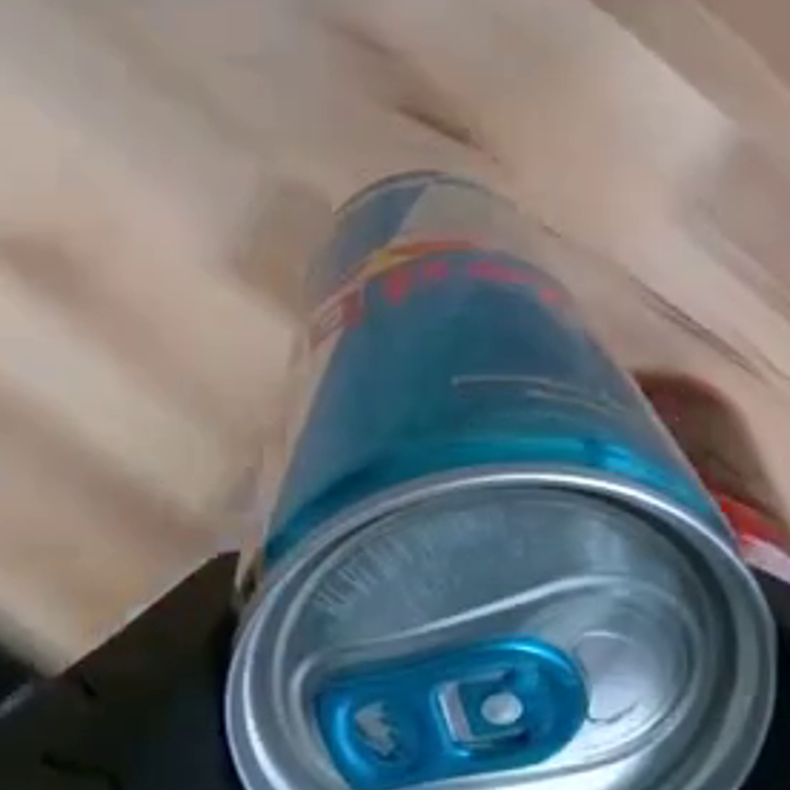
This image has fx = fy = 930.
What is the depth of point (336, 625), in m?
0.081
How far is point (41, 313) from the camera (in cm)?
32.6
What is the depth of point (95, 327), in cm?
32.5
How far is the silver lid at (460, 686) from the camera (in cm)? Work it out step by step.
Physical size ≈ 4.9 cm
Opposite edges: (230, 686), (771, 686)
Size in pixels = 771 - 230 = 541 px
Distance = focal length · physical size / size in pixels = 930 · 4.9 / 541 = 8.4 cm
